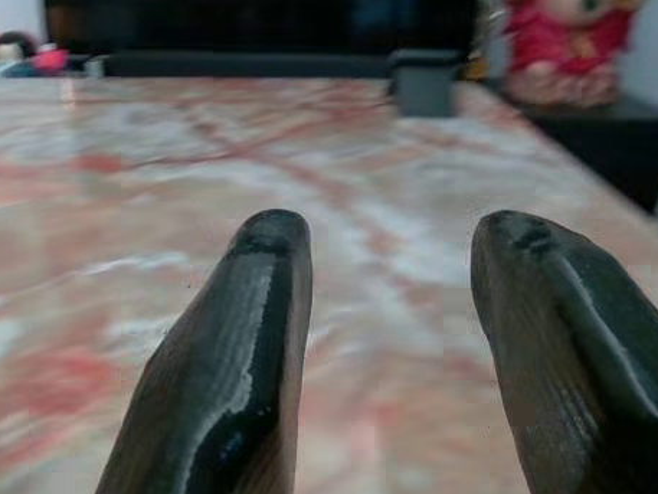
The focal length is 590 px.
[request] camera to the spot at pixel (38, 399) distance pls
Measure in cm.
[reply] 21.6 centimeters from the camera.
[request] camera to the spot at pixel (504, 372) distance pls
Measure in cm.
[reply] 8.7 centimeters from the camera.
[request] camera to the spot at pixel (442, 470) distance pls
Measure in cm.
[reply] 19.3 centimeters from the camera.
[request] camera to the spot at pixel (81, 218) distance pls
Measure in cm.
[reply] 35.6 centimeters from the camera.
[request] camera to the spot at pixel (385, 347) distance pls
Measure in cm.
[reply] 25.1 centimeters from the camera.
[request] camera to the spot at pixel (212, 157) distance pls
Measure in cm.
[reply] 46.3 centimeters from the camera.
